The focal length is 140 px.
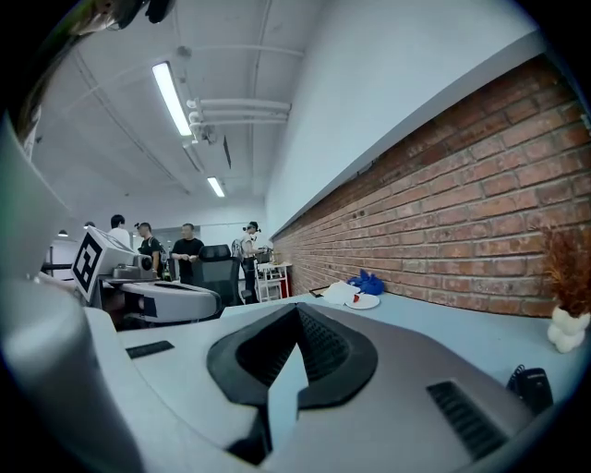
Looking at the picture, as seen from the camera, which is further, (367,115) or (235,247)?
(235,247)

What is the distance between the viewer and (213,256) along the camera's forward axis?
1.399 m

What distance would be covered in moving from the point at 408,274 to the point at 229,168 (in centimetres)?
332.0

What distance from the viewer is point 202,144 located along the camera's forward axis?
177.3 centimetres

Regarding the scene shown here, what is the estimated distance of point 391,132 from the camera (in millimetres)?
394

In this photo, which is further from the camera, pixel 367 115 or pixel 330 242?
pixel 330 242

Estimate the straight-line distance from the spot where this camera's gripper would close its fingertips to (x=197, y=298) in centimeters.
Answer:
9.5

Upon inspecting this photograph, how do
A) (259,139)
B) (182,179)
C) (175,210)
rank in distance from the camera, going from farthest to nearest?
(175,210) > (182,179) > (259,139)

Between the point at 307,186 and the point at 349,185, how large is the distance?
0.441 metres

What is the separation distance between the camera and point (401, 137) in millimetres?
409

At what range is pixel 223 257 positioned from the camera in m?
1.428

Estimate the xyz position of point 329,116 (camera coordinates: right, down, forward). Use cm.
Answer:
(20.5, -76.5, 72.8)

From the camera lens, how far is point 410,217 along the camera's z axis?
0.493 meters

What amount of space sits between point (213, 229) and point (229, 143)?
10.054 feet

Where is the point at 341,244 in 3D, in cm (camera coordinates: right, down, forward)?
(32.5, 6.6, 100.5)

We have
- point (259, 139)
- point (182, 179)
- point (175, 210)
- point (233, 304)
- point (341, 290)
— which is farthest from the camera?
point (175, 210)

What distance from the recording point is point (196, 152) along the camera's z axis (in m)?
1.946

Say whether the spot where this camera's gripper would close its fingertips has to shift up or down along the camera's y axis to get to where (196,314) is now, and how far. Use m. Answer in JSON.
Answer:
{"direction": "down", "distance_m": 0.027}

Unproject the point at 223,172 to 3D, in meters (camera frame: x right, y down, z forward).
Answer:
(-1.673, -1.423, 2.767)

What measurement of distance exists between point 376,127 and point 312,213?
1053 millimetres

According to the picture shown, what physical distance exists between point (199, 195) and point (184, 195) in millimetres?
600

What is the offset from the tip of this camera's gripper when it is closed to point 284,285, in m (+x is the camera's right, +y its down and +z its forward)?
(-0.228, 0.901, 2.430)

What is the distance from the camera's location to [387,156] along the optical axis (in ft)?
1.812

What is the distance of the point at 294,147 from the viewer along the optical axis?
56.58 inches

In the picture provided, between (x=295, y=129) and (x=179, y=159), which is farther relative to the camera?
(x=179, y=159)

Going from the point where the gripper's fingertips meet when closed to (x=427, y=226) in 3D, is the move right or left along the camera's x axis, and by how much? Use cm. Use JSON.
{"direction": "right", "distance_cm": 50.8}

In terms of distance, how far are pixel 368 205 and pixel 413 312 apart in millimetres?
561
